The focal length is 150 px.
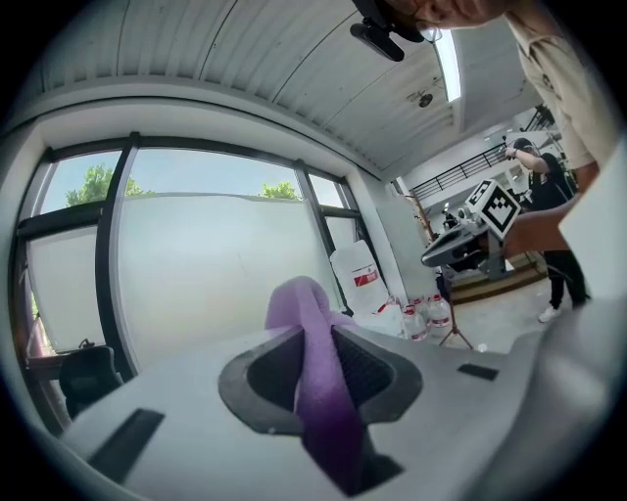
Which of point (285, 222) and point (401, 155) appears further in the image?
point (401, 155)

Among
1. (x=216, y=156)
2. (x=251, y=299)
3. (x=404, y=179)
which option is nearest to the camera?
(x=251, y=299)

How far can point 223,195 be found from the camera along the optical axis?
1025 mm

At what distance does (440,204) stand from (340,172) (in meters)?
6.325

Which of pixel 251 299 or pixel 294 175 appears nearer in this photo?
pixel 251 299

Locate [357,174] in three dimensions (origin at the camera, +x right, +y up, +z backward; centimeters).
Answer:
(67.6, 121.8, -217.3)

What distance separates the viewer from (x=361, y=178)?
2.144 meters

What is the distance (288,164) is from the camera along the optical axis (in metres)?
1.606

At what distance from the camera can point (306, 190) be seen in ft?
5.362

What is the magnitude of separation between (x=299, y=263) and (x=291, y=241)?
0.717 feet

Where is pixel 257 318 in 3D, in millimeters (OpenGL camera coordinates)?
(-402, -477, -934)

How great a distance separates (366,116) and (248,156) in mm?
1631

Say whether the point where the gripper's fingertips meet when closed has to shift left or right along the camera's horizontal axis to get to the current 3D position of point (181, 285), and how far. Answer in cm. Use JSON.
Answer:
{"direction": "left", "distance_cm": 80.5}

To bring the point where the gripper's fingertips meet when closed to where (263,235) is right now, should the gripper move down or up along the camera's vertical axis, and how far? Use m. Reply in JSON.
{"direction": "up", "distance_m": 0.175}

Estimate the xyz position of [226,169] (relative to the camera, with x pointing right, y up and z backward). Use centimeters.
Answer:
(-79.4, 72.6, -111.7)

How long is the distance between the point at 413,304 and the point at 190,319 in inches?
87.23

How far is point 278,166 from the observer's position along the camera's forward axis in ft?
5.137

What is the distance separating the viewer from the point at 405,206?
1.749 metres

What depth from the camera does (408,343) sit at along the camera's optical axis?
0.208ft

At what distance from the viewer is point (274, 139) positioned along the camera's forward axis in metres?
1.275

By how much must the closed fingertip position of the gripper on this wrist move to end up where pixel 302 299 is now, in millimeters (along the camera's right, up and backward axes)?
(-18, 14, -4)

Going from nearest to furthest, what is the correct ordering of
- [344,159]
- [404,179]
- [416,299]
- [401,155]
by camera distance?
[416,299]
[344,159]
[401,155]
[404,179]

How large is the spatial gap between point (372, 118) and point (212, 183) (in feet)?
7.062

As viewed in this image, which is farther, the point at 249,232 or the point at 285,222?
the point at 285,222

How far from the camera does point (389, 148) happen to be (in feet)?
7.439

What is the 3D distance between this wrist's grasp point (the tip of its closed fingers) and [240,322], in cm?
99.3

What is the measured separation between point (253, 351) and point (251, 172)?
158.5 cm
